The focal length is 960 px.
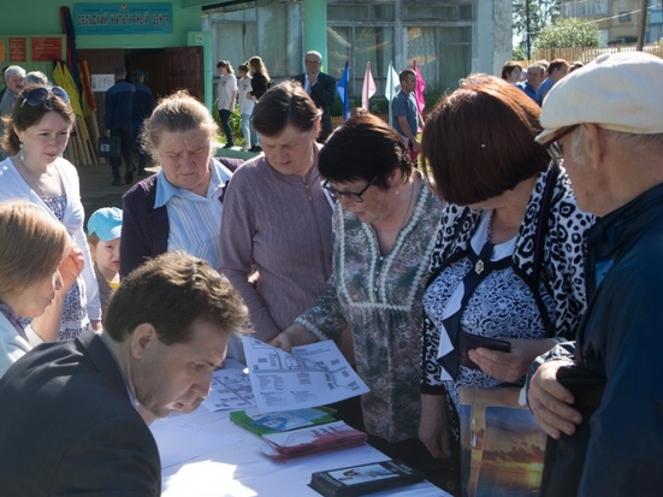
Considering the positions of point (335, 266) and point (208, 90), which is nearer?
point (335, 266)

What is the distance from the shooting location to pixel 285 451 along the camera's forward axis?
107 inches

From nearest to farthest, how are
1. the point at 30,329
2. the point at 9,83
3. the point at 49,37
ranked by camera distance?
1. the point at 30,329
2. the point at 9,83
3. the point at 49,37

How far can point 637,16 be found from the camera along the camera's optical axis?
6082cm

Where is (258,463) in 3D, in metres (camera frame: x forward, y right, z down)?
(2.73, -0.21, 0.61)

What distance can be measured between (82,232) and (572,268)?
2495 millimetres

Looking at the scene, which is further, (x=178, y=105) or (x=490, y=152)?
(x=178, y=105)

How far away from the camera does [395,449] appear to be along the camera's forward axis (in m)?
3.01

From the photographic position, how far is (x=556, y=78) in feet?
40.4

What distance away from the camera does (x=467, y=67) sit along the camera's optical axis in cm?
2947

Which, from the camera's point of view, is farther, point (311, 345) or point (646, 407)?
point (311, 345)

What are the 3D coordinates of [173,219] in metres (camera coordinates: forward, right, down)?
(3.66, -0.60, -0.11)

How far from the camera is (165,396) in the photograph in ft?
6.27

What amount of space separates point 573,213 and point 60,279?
1.38 meters

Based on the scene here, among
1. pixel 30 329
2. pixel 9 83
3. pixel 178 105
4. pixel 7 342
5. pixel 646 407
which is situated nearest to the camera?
pixel 646 407

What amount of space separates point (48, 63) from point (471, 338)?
632 inches

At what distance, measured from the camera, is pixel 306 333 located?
3291 mm

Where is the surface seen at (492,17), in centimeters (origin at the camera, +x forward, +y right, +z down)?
(2921, 491, -703)

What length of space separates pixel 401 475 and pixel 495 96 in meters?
1.01

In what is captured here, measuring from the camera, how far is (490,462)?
92.7 inches

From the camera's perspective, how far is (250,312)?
3428mm

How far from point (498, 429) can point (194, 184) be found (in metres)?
1.79

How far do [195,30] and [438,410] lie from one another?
55.3 ft
